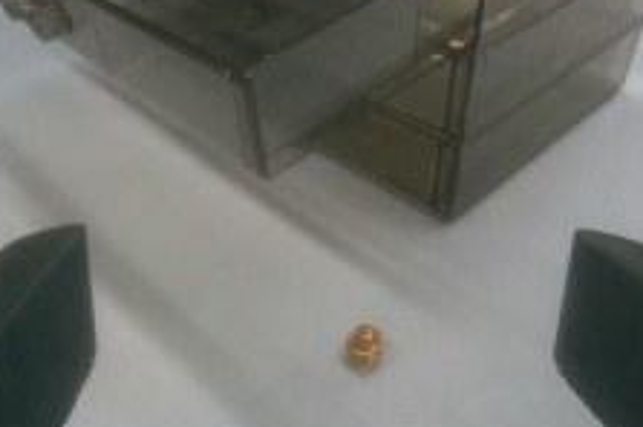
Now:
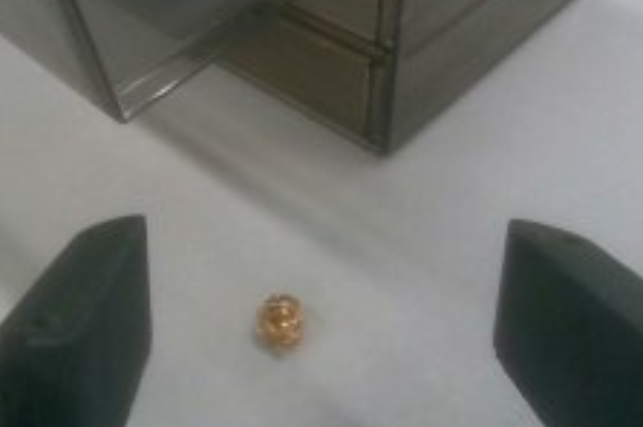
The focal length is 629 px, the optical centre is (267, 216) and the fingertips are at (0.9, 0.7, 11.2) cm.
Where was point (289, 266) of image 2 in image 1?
[368, 306]
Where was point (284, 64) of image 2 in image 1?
[364, 146]
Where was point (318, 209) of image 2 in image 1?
[392, 262]
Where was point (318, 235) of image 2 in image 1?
[393, 282]
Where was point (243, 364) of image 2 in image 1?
[332, 381]
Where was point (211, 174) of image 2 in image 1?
[303, 232]
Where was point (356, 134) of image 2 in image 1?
[423, 203]
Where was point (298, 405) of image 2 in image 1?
[380, 416]
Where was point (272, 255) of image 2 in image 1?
[353, 297]
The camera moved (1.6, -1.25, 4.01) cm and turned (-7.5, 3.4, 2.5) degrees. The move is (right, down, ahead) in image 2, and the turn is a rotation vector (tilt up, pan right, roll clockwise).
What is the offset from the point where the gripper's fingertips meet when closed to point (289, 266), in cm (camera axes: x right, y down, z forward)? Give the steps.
Same point in image 1: (368, 306)
Lens distortion: small
Without the rotation = (368, 306) rotated by (7.5, -3.4, -2.5) degrees = (331, 219)
Disparity in y = 219 - 266 = -47 px
Pixels from centre = 219 - 216 = 3 px
Depth = (focal length * move down - pixels from centre * move ahead) / disparity = (629 * (-1.25) - 3 * 4.01) / (-47) = (-786.25 - 12.03) / (-47) = -798.28 / (-47) = 17.0 cm
Right of the camera = (x - centre x) * depth / focal length = (289 - 267) * 17.0 / 629 = 0.6 cm
Down from the camera = (y - centre y) * depth / focal length = (266 - 216) * 17.0 / 629 = 1.4 cm
From the fingertips = (right, down, depth) - fingertips = (0.6, 1.4, 17.0) - (0.9, 0.7, 11.2) = (-0.3, 0.7, 5.8) cm
Is that point where the fingertips would close? no
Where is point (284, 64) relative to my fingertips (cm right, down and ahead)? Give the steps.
Same point in image 1: (364, 146)
Lens distortion: small
Without the rotation = (364, 146) rotated by (7.5, -3.4, -2.5) degrees = (323, 58)
Disparity in x = 323 - 284 = 39 px
Pixels from centre = 323 - 267 = 56 px
Depth = (focal length * move right - pixels from centre * move ahead) / disparity = (629 * 1.6 - 56 * 4.01) / 39 = (1006.4 - 224.56) / 39 = 781.84 / 39 = 20.0 cm
Right of the camera = (x - centre x) * depth / focal length = (284 - 267) * 20.0 / 629 = 0.5 cm
Down from the camera = (y - centre y) * depth / focal length = (64 - 216) * 20.0 / 629 = -4.8 cm
From the fingertips = (right, down, depth) - fingertips = (0.5, -4.8, 20.0) - (0.9, 0.7, 11.2) = (-0.4, -5.5, 8.8) cm
Is that point where the fingertips would close? no
